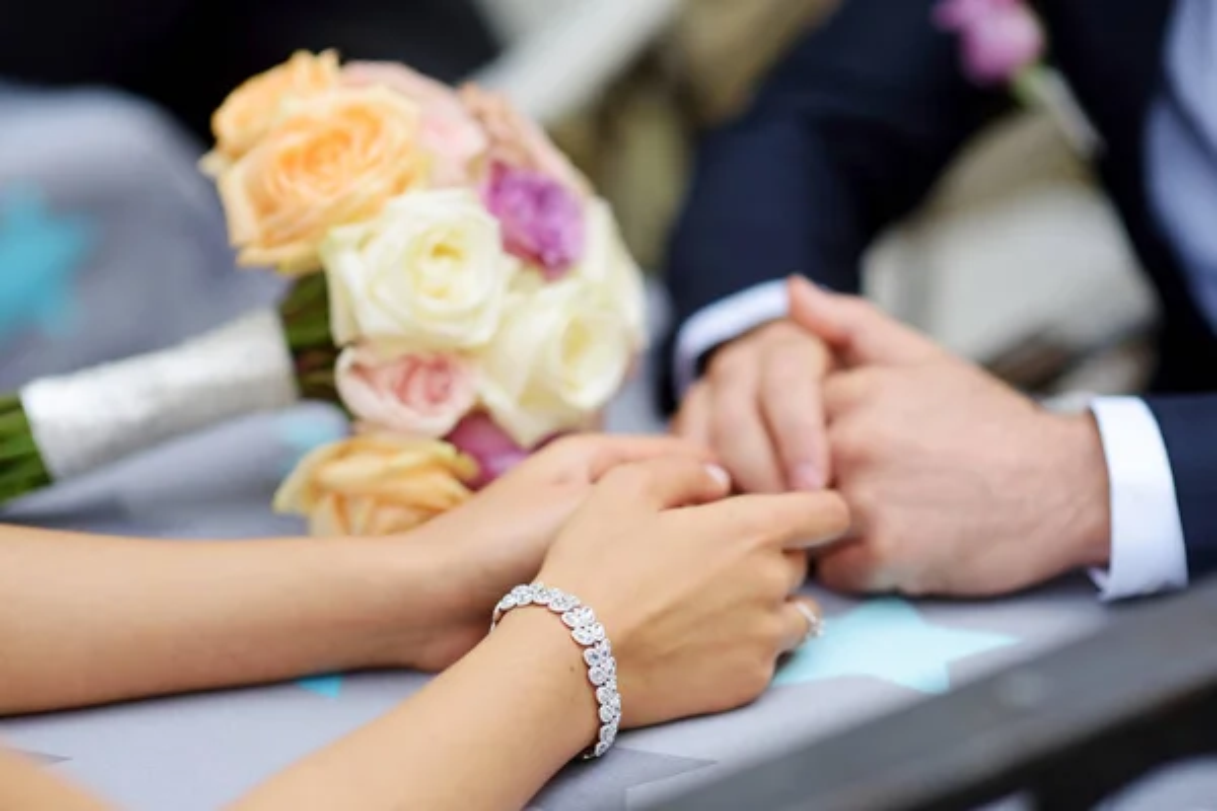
Tell me the distance between the camera and the silver bracelet @ (587, 641). [centimeters] Roughly is fine. Answer in JSON.
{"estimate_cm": 72}
How much length does the white ribbon wrap @ (159, 394) have, in centimeters? Roughly is fine. Answer in JSON.
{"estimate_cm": 11}
In the real world, how long is the white shirt cuff @ (1138, 503), in centimeters? Roughly is fine. Answer in JSON.
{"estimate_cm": 8}
